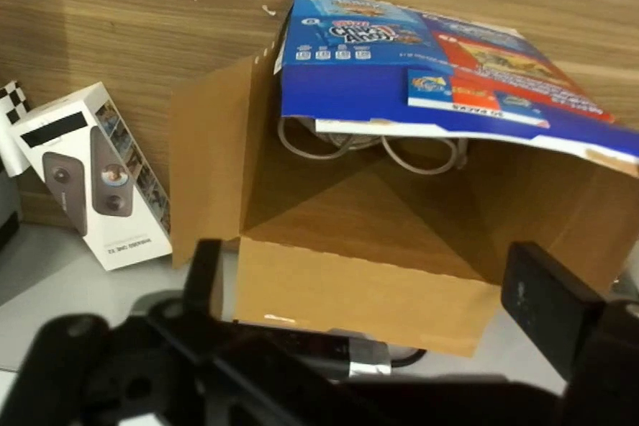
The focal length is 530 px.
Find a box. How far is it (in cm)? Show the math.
Position in the image: (73, 137)
Edge pixels: (52, 102), (145, 260)
Span in the image = √((145 − 52)² + (260 − 102)²) = 183 px
Real span ≈ 23.4 cm
Depth = focal length × real span ÷ span in the image = 530 × 23.4 ÷ 183 = 67.8 cm
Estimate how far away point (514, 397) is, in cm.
9.1
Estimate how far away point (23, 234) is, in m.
0.77
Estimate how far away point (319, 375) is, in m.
0.09
